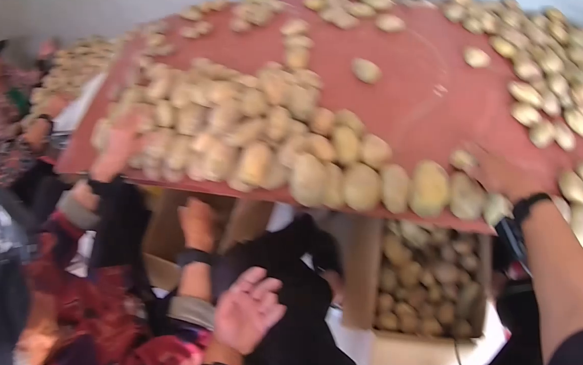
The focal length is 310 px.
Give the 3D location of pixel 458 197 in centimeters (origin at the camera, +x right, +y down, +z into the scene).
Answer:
(29.6, 2.0, 49.8)

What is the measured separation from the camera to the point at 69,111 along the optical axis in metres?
1.090

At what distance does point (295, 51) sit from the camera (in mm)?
771

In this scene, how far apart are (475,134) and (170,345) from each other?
730mm

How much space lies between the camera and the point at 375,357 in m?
0.628

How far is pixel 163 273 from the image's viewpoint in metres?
0.959

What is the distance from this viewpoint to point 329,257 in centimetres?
86.5

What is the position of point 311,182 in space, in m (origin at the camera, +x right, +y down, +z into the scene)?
(0.036, 0.000, 0.547)

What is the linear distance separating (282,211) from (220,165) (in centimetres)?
39.0

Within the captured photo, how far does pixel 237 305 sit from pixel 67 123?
44.17 inches

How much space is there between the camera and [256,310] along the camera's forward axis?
0.446 m

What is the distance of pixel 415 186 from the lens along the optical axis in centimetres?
52.3

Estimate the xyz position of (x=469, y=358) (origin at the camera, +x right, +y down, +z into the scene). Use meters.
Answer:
(0.408, 0.386, 0.538)

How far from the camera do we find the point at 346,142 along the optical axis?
23.55 inches

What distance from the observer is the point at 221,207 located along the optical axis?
113.3cm
